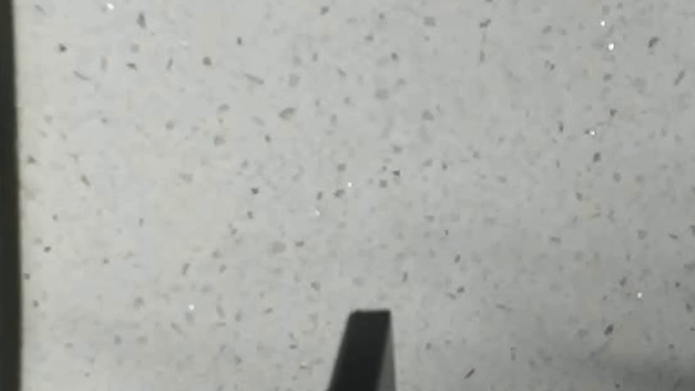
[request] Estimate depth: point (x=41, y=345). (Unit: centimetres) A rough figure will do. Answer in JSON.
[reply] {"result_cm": 28}
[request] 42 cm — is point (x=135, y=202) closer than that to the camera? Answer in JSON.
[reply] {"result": true}
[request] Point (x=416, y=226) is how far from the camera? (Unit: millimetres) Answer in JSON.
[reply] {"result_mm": 245}
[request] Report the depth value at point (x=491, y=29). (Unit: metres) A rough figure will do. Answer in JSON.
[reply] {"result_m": 0.23}
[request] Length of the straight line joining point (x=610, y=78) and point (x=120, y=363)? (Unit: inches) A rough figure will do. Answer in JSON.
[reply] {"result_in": 6}
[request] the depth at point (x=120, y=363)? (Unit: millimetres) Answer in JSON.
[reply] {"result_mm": 277}
